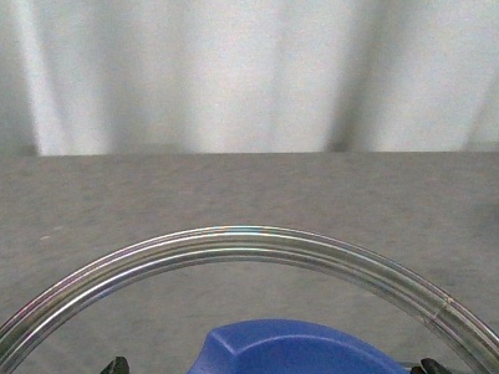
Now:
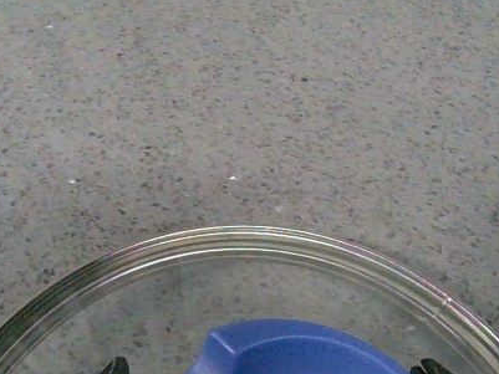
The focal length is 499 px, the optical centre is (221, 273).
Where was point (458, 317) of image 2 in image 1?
moved
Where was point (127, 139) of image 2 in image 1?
out of view
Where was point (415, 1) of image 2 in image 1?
hidden
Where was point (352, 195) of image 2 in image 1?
out of view
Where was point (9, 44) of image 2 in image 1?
out of view
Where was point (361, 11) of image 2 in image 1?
hidden
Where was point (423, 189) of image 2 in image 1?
out of view
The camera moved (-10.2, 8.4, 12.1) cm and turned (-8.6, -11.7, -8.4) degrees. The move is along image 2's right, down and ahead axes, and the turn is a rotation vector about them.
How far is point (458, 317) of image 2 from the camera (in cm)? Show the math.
In image 1: it moved, so can't triangulate
Depth by eye ≈ 14.3 cm
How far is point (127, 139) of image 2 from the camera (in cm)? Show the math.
In image 1: out of view, so can't triangulate
Depth by eye ≈ 22.0 cm
